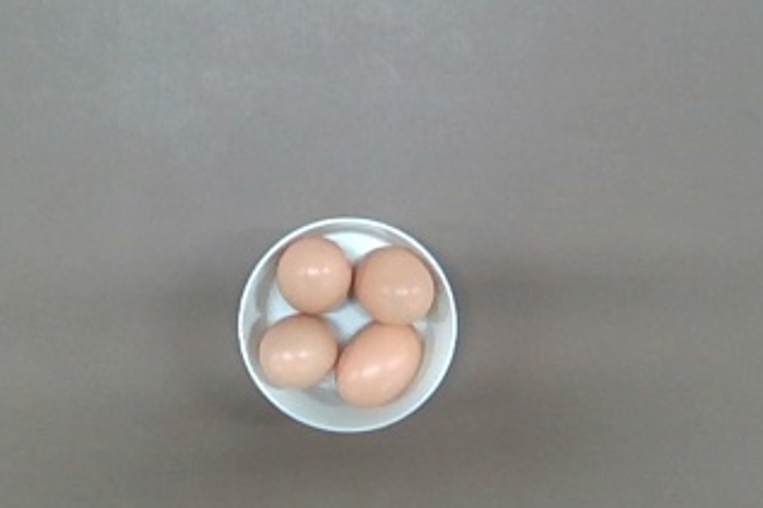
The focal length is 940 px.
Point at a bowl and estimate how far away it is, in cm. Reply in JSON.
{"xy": [314, 408], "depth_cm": 52.3}
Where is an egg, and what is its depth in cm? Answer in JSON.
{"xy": [376, 367], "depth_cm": 50.9}
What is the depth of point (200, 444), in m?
0.569
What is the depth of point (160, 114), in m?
0.546
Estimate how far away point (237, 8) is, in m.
0.539
